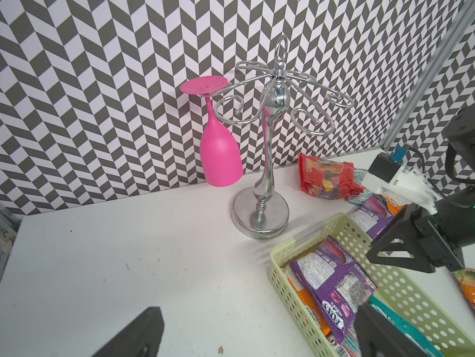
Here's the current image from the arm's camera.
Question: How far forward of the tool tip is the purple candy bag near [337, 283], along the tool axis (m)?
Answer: For the fingertips to be even with the purple candy bag near [337, 283], the arm must advance 0.205 m.

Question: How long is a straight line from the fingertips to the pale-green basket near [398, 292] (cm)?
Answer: The gap from the gripper tips to the pale-green basket near [398, 292] is around 40.8 cm.

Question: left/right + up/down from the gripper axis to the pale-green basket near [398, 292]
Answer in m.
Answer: To line the gripper up with the pale-green basket near [398, 292] in its own frame, it should move 0.273 m right and 0.230 m down.

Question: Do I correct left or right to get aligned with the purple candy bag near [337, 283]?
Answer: Horizontally, the purple candy bag near [337, 283] is offset from the gripper to the right.

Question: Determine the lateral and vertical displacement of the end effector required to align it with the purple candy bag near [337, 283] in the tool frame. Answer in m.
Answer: The sideways and vertical offset from the gripper's axis to the purple candy bag near [337, 283] is 0.162 m right and 0.218 m down.

